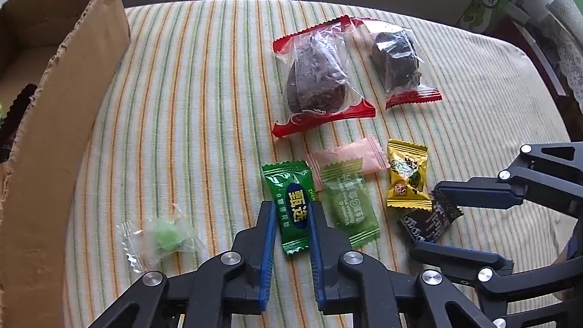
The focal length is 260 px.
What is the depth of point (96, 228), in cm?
10.2
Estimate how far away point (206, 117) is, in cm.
14.1
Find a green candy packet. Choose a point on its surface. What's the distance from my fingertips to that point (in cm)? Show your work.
Where the fingertips would meet: at (290, 210), depth: about 13.1 cm
Green candy packet: at (288, 179), depth: about 12.6 cm
Forward = object depth - fingertip depth = 12.6 - 13.1 = -0.5 cm
Right of the fingertips: about -0.1 cm
Down from the fingertips: about -1.7 cm
Straight-line distance = sqrt(forward^2 + right^2 + down^2) = sqrt((-0.5)^2 + (-0.1)^2 + (-1.7)^2) = 1.8 cm
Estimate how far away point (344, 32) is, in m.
0.15
